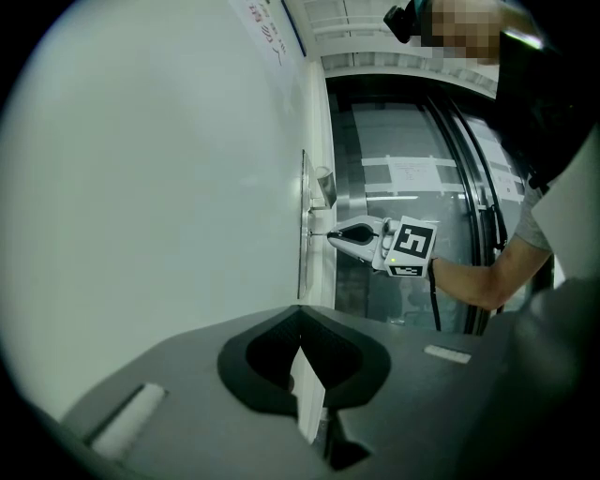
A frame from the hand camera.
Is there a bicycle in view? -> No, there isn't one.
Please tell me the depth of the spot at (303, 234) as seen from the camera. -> About 28 centimeters
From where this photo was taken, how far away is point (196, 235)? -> About 8 centimeters
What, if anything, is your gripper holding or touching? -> A pale, narrow shape shows between my fingers, but I can't tell whether I'm holding it.
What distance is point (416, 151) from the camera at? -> About 64 centimeters
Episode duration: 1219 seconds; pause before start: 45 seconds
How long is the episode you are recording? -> The episode lasts 1219 seconds.
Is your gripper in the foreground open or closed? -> It looks closed, with the fingertips meeting.
